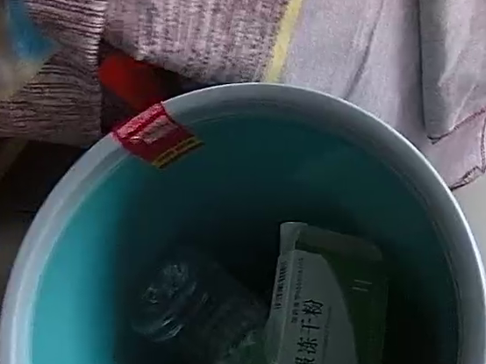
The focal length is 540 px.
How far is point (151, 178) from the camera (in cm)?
29.9
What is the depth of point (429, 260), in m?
0.23
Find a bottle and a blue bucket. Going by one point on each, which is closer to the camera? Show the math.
Bottle: pixel (196, 310), depth ≈ 32.5 cm
Blue bucket: pixel (283, 152), depth ≈ 27.6 cm
Compare the depths: 27.6 < 32.5
Closer to the camera: blue bucket
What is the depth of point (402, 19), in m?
0.36
